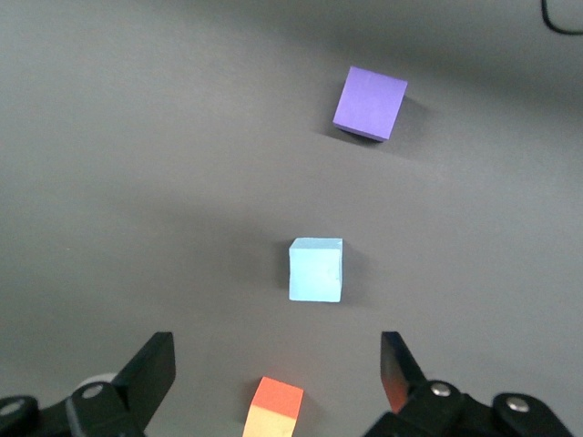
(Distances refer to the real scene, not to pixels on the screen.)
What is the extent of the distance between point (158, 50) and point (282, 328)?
0.402 m

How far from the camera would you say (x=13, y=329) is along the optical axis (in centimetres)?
55.4

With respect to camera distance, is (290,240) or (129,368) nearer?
(129,368)

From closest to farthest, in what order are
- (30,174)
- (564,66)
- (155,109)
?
(564,66) → (155,109) → (30,174)

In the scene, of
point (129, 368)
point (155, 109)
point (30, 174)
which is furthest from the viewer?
point (30, 174)

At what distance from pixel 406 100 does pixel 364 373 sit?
35.3 cm

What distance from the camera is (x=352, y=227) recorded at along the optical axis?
0.445 meters

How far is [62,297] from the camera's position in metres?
0.530

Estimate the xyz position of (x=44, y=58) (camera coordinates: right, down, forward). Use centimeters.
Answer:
(-34.5, -22.3, 48.3)

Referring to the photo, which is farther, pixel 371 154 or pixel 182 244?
pixel 182 244

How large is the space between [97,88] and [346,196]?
36.7cm

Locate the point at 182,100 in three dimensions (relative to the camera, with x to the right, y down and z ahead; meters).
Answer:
(-0.145, -0.156, 0.458)

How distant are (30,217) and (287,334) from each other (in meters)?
0.418

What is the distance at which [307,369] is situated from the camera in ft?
1.578

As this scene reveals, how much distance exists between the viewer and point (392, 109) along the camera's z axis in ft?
1.188

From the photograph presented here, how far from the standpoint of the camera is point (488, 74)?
395 millimetres

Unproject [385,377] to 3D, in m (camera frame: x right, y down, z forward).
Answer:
(0.037, 0.063, 0.141)

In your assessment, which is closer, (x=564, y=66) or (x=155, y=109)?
(x=564, y=66)

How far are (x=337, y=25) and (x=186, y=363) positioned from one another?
497mm

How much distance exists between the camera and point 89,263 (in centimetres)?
51.5

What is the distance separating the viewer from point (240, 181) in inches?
18.11

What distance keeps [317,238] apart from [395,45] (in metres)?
0.247

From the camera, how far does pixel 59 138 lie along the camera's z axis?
0.495m
